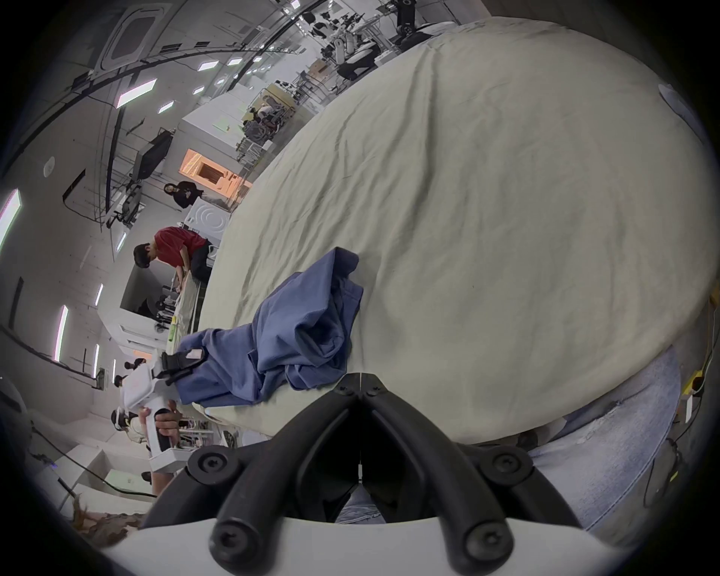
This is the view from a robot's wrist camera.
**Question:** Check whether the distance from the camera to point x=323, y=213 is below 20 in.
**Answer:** yep

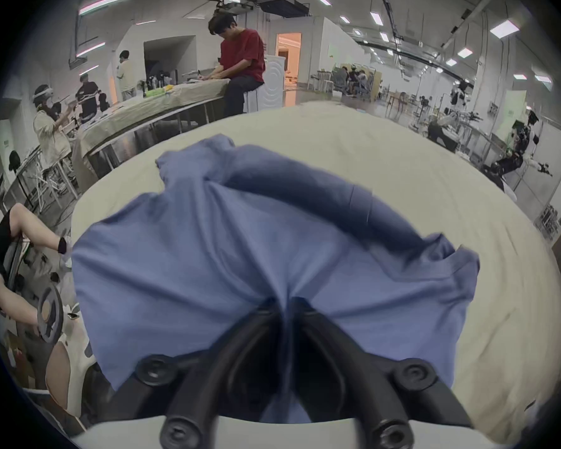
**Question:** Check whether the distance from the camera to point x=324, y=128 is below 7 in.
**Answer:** nope

